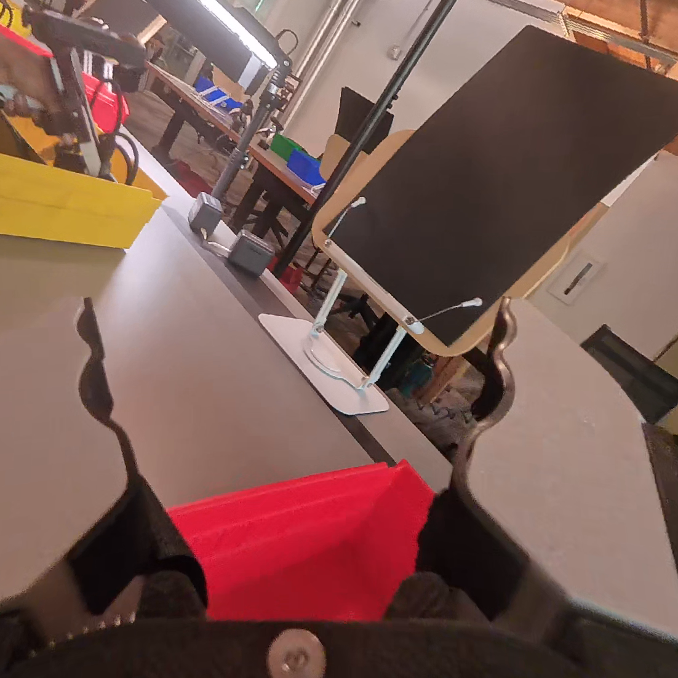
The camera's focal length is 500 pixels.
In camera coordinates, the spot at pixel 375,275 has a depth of 730mm.
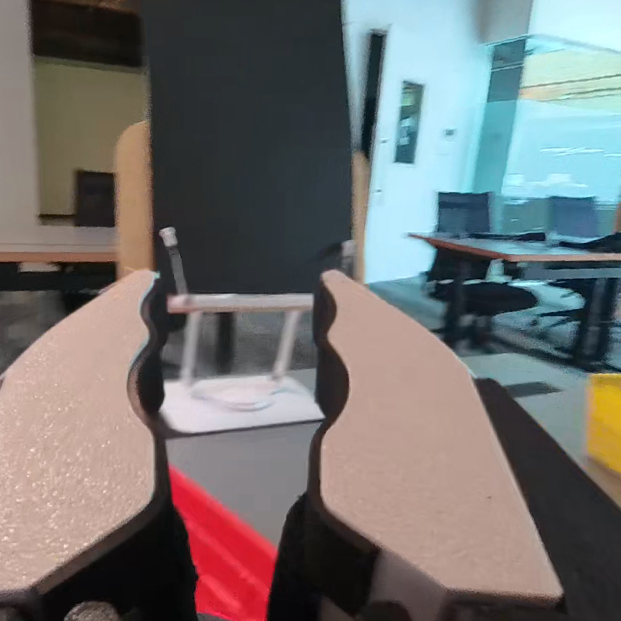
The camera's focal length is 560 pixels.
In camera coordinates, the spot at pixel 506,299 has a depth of 3277mm.
